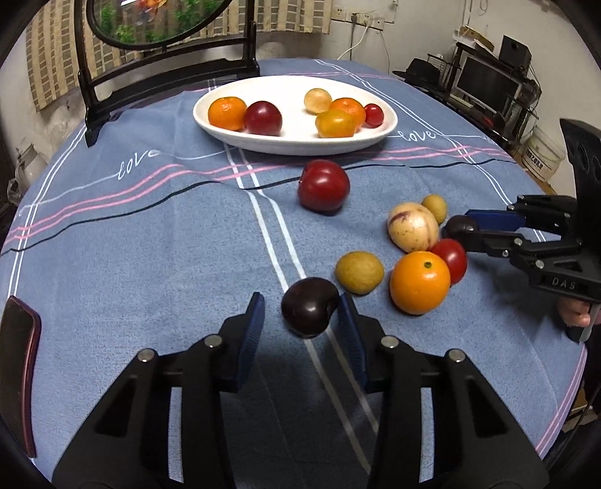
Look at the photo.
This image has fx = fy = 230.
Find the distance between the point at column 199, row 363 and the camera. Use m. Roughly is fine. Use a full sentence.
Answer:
In camera coordinates, the point at column 199, row 363 has a depth of 0.06m.
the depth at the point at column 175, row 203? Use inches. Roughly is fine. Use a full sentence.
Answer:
In this image, the depth of the point at column 175, row 203 is roughly 6in.
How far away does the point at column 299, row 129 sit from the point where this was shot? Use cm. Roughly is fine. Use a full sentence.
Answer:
From the viewpoint of this photo, the point at column 299, row 129 is 25cm away.
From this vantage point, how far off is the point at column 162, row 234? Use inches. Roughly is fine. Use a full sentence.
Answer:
Relative to the camera, the point at column 162, row 234 sits at a depth of 6in.
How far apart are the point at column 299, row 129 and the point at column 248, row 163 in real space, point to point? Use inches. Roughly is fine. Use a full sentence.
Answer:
The distance separating the point at column 299, row 129 and the point at column 248, row 163 is roughly 3in.
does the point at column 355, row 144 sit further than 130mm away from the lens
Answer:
yep
